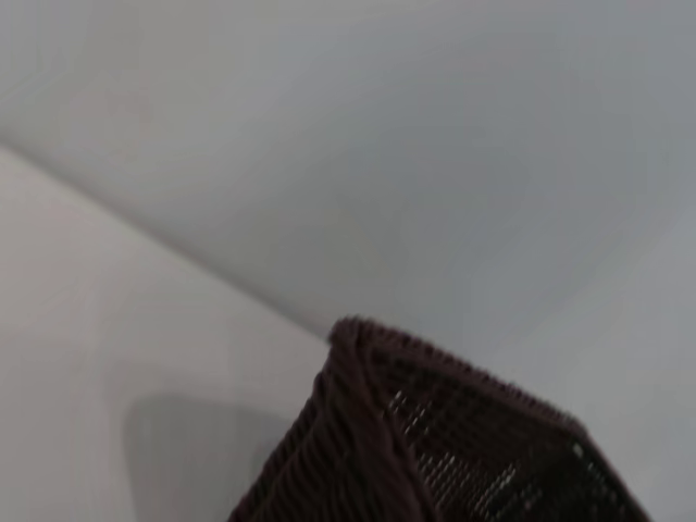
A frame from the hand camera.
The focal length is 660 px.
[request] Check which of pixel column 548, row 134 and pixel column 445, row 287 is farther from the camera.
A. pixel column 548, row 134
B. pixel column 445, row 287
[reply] B
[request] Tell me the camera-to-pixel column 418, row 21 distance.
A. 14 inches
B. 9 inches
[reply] A
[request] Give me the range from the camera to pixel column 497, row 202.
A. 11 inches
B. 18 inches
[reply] B
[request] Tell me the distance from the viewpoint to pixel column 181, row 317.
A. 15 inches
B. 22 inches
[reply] A
